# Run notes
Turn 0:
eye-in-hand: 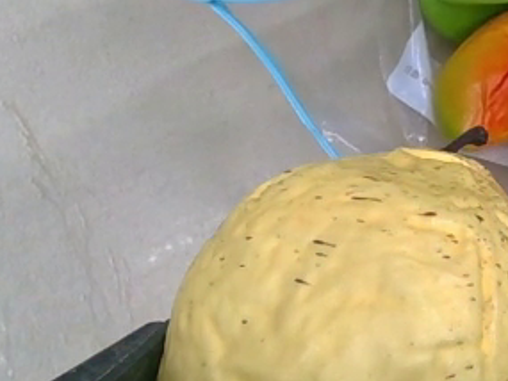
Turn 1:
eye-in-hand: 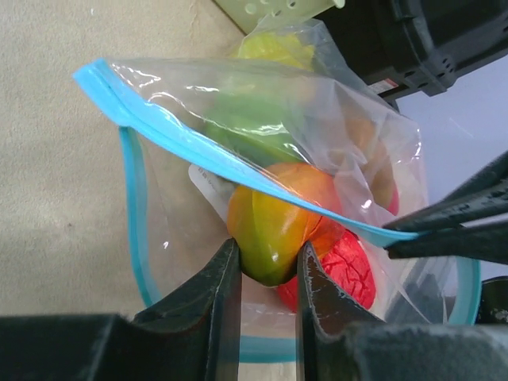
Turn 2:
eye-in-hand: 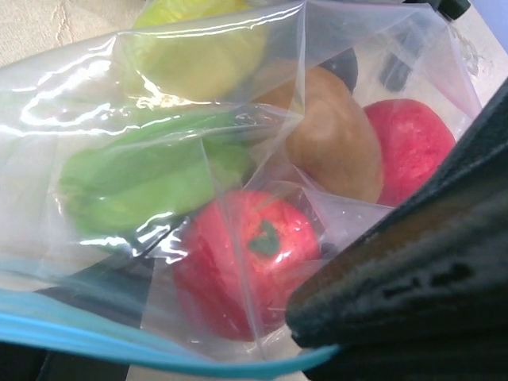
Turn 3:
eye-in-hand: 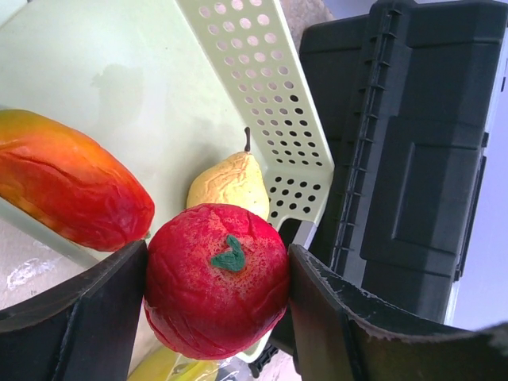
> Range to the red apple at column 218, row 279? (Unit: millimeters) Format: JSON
{"answer_mm": 118}
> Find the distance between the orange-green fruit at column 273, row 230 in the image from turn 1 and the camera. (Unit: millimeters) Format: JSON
{"answer_mm": 129}
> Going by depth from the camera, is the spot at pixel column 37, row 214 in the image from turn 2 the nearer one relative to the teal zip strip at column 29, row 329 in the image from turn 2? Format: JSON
{"answer": false}
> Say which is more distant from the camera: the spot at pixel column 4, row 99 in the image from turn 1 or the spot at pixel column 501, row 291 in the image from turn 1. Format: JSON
{"answer": "spot at pixel column 501, row 291 in the image from turn 1"}
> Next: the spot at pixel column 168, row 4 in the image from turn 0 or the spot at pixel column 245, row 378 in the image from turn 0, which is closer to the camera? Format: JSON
{"answer": "spot at pixel column 245, row 378 in the image from turn 0"}
